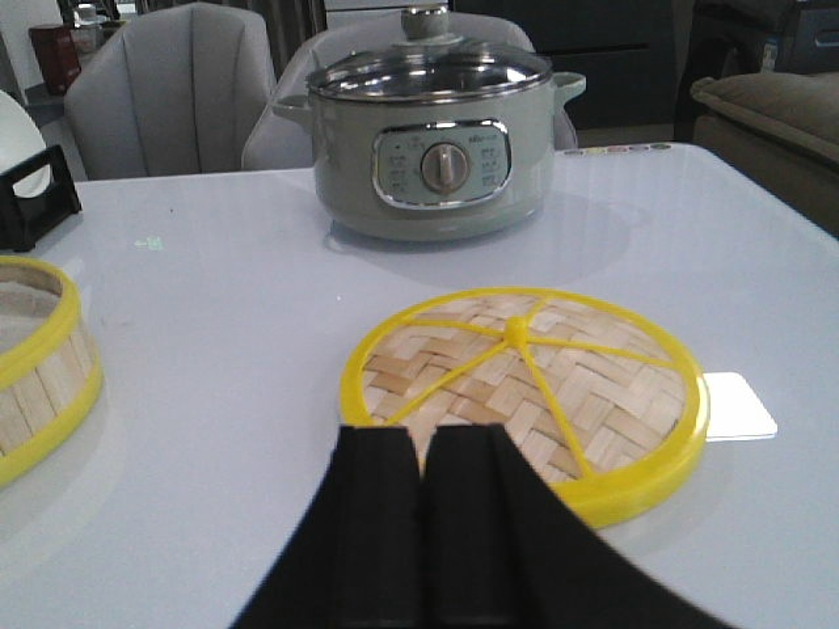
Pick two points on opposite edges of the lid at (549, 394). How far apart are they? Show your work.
True size ≈ 21.6 cm
Endpoints: (376, 329), (699, 451)
Apparent size = √((699 − 376)² + (451 − 329)²) = 345 px
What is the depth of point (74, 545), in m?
0.324
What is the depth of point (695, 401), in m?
0.362
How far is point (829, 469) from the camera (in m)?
0.340
